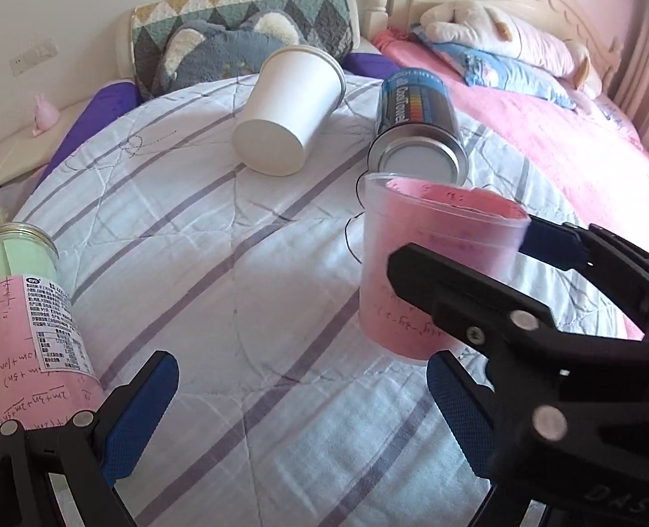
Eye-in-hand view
Question: From the camera, how far is pixel (x=281, y=207)? Answer in cm.
Answer: ~19.4 cm

Question: From the camera's point of view, is pixel (x=199, y=414) more than 9 cm away?
Answer: yes

Question: What's the length of the vector from pixel (x=145, y=47) to pixel (x=281, y=207)? Answer in cm.
Answer: ~89.6 cm

Question: Pixel (x=257, y=88) from pixel (x=199, y=414), distance? Answer in cm.
Answer: ~20.6 cm

Question: How far is it from pixel (x=308, y=218) over to pixel (x=341, y=494)? Answer in cm.
Answer: ~15.6 cm

Question: From this vantage point, how far off is pixel (x=360, y=98)? Answer in cm.
Answer: ~28.5 cm

Question: For pixel (x=145, y=47) and pixel (x=308, y=218), which is farther from the camera?
Answer: pixel (x=145, y=47)

Question: Is it pixel (x=257, y=88) or pixel (x=341, y=494) that's farther from the camera?
Answer: pixel (x=257, y=88)

